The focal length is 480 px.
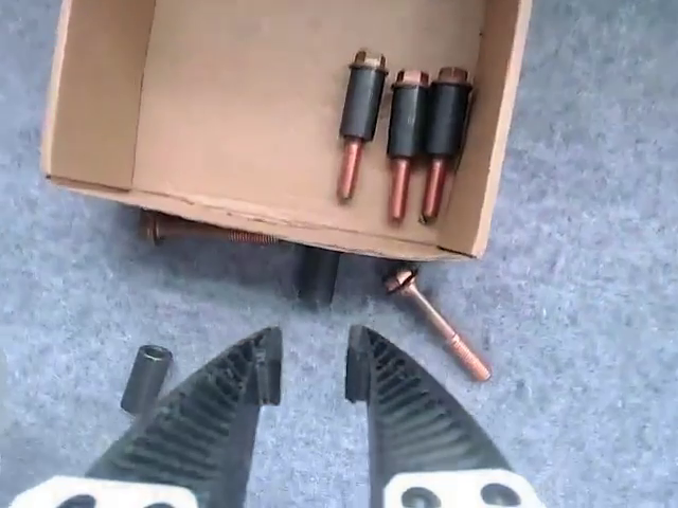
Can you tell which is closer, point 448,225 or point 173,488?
point 173,488

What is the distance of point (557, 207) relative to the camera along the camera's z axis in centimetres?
25.0

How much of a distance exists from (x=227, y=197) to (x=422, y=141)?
0.361 feet

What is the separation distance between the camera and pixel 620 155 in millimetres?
246

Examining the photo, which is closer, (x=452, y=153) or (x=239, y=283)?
(x=452, y=153)

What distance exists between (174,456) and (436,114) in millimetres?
203

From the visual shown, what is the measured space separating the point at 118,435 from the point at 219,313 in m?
0.098

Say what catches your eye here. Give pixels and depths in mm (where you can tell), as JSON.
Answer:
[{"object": "black sleeve", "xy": [318, 273], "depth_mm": 265}, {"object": "loose bolt", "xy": [212, 230]}, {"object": "cardboard box", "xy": [95, 118], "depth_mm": 231}]

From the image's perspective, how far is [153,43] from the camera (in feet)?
0.888

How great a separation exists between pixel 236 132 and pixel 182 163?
0.117 feet

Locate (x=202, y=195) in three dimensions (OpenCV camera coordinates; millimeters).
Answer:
(-72, -29, 270)

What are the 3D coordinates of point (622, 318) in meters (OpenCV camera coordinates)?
(0.150, 0.037, 0.249)

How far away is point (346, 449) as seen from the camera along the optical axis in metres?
0.267

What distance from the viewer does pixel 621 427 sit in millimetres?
251

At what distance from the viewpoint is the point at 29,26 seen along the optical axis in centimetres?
28.6

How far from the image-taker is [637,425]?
25.0 cm

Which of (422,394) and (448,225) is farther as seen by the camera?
(448,225)

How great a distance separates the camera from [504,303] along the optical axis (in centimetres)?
25.5
